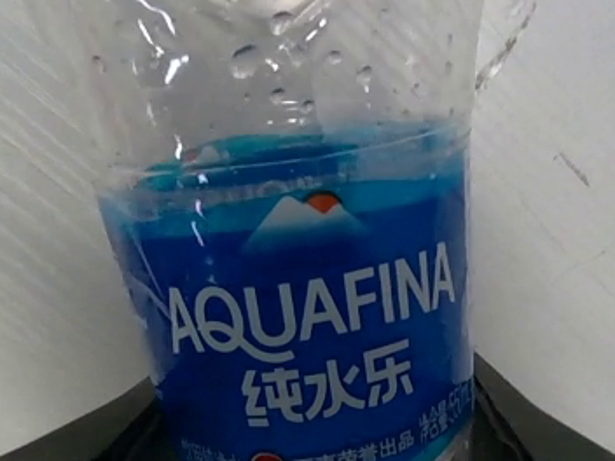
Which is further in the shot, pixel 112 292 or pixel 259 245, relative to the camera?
pixel 112 292

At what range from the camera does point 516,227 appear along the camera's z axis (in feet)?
0.536

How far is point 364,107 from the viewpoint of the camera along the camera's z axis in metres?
0.149

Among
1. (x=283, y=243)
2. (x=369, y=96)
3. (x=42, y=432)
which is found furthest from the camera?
(x=42, y=432)

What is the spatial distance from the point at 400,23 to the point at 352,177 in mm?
66

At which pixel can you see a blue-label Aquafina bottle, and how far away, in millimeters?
(303, 329), 97 millimeters

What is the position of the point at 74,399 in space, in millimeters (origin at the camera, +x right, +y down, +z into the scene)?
(-57, 41, 169)

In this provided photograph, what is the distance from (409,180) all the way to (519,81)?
71 mm

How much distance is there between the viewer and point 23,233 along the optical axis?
0.522 ft

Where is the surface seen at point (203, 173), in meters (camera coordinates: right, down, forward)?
(-0.014, -0.008, 0.095)

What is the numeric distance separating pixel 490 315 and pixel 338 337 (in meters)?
0.082

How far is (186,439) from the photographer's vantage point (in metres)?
0.109

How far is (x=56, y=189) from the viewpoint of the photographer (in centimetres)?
15.7

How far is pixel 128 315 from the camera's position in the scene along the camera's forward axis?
16.5 centimetres

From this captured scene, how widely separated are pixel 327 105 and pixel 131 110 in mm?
41

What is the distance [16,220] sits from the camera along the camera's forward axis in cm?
15.9

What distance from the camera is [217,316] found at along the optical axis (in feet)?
0.324

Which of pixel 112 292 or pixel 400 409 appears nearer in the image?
pixel 400 409
